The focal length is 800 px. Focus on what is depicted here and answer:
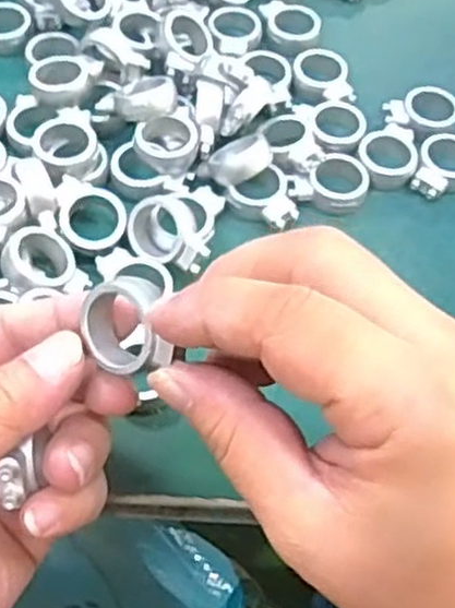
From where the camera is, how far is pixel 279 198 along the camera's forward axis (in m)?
0.329

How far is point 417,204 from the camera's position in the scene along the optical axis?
341 mm

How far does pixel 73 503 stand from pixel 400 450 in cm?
9.6

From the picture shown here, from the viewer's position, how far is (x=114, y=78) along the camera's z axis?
0.356m

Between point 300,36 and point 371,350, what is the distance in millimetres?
256

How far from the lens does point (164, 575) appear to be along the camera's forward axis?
391 mm

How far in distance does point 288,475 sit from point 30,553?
9.1 centimetres

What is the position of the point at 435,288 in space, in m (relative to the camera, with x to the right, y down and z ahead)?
(0.083, -0.006, 0.320)

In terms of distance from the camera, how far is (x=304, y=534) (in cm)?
18.6

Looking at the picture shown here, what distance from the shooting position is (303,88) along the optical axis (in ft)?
1.198

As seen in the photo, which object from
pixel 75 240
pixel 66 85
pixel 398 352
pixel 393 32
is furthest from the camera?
pixel 393 32

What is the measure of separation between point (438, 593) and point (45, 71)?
0.265 m

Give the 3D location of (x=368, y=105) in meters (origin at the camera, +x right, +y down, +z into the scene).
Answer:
(0.063, -0.089, 0.362)

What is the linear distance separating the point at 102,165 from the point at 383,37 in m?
0.163

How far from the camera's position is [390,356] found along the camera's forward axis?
0.558 feet

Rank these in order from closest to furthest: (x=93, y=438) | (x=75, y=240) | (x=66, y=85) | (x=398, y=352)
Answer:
(x=398, y=352)
(x=93, y=438)
(x=75, y=240)
(x=66, y=85)

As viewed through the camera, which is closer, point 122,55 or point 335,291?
point 335,291

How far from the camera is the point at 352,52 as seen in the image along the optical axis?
0.387 m

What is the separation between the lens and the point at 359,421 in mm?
171

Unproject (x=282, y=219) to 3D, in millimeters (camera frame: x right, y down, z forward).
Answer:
(22, -34, 324)

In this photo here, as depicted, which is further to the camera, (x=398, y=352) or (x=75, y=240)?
(x=75, y=240)

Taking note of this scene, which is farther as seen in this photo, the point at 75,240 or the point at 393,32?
the point at 393,32

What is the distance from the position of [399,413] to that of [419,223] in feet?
0.603
